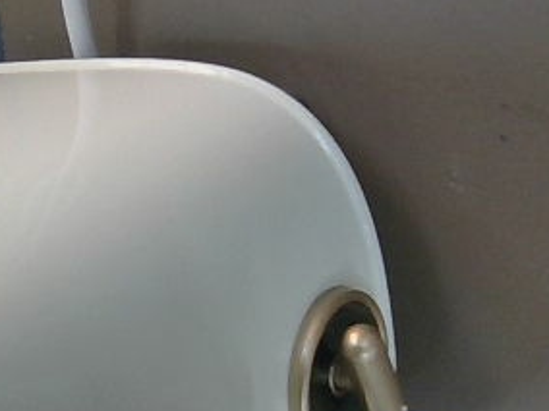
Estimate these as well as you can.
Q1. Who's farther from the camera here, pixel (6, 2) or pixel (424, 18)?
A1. pixel (6, 2)

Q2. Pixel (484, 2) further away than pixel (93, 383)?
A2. yes

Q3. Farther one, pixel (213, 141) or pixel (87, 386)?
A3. pixel (213, 141)

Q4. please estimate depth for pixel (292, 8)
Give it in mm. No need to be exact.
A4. 229mm

